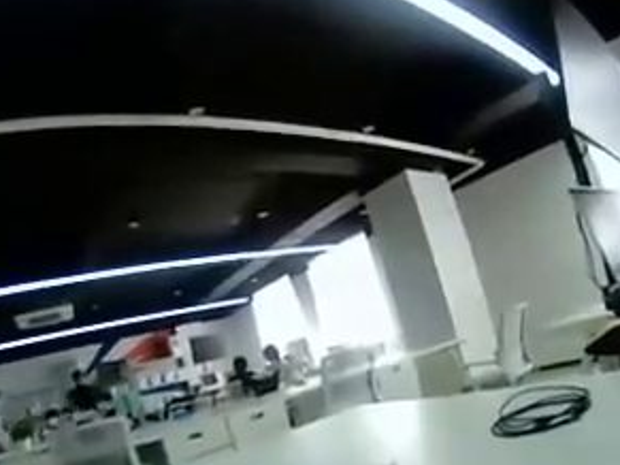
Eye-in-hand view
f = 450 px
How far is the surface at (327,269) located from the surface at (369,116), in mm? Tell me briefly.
The surface at (327,269) and the surface at (369,116) are 2739 millimeters apart.
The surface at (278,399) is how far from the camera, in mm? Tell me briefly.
The distance between the lens and the surface at (278,399) is 2684 millimeters.
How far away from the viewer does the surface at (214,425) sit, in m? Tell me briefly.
The surface at (214,425) has a depth from the camera of 2.333 meters.
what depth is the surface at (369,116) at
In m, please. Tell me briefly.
The surface at (369,116) has a depth from the camera of 3.979 meters.
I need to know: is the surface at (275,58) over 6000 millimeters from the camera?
no
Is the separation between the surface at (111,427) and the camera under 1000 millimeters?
no
